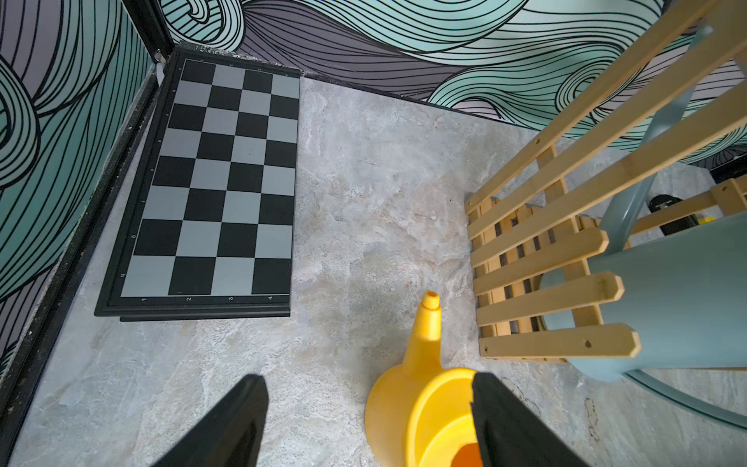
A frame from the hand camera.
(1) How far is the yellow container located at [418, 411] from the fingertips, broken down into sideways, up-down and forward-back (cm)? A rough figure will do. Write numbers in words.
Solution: Right by four centimetres, down by ten centimetres, forward by five centimetres.
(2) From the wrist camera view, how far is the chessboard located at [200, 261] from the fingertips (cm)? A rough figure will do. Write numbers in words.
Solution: Twenty-three centimetres.
